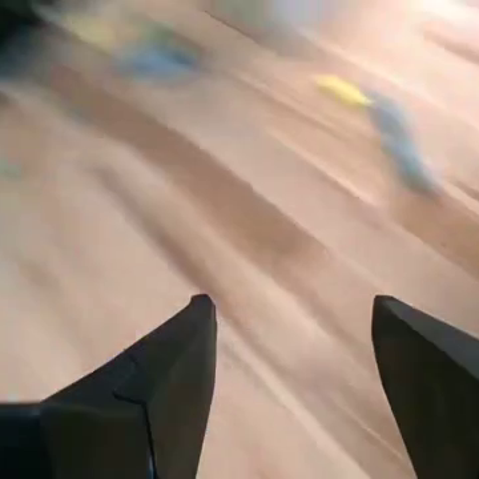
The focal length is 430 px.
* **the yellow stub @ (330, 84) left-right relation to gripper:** Right
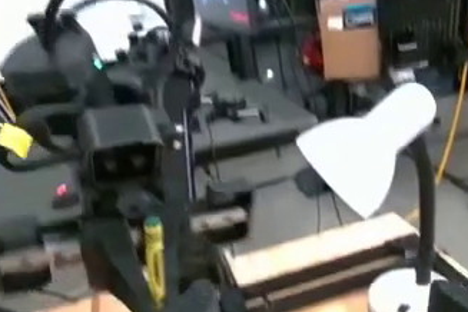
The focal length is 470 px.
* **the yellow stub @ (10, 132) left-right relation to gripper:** Left
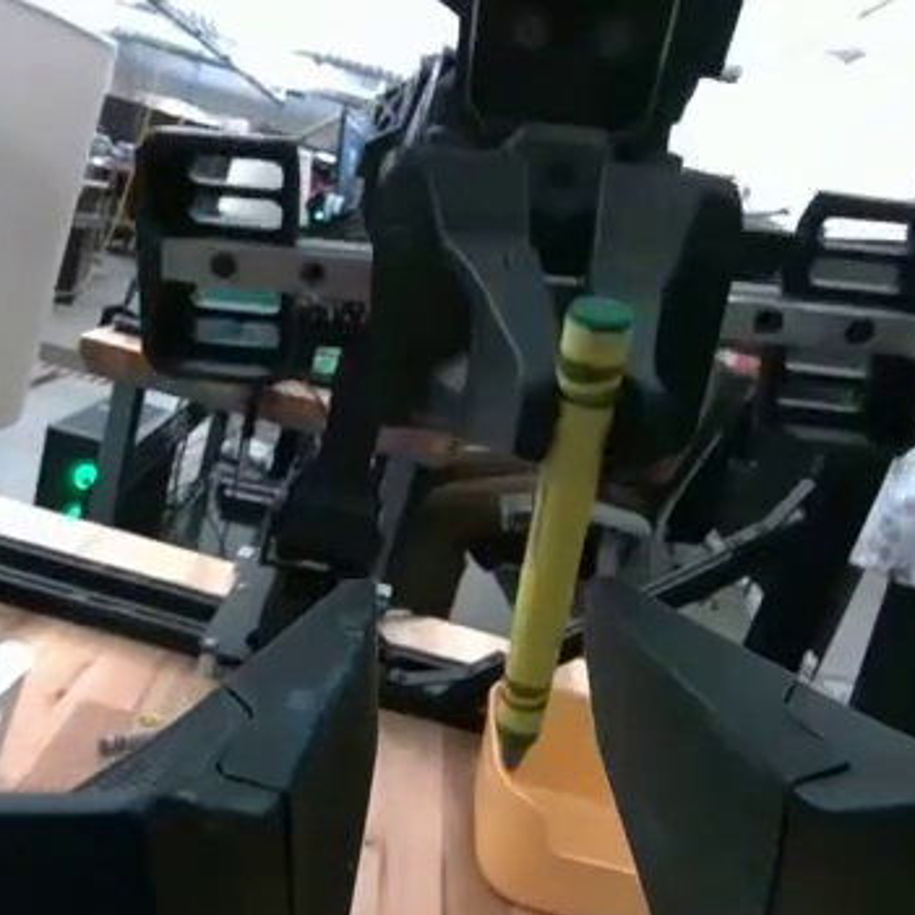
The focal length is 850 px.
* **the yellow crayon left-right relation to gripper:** Right
